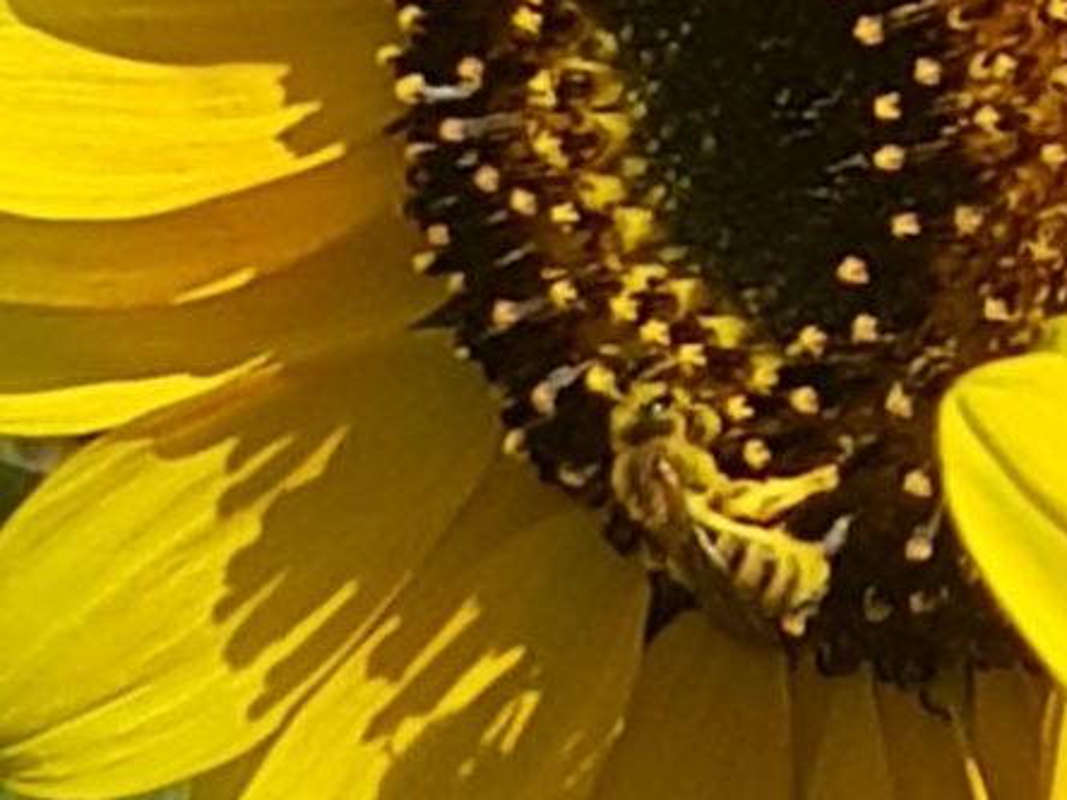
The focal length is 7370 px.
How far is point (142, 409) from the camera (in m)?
0.349
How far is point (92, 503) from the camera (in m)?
0.353
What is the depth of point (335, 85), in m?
0.352
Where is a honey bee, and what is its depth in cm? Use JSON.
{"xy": [726, 532], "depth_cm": 33.3}
